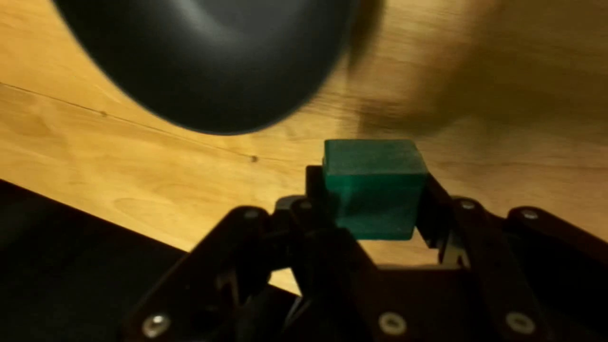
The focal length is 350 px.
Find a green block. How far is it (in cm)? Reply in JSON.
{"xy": [374, 169], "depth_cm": 14.1}
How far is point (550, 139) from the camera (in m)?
0.206
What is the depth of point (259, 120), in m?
0.198
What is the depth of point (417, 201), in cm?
14.5
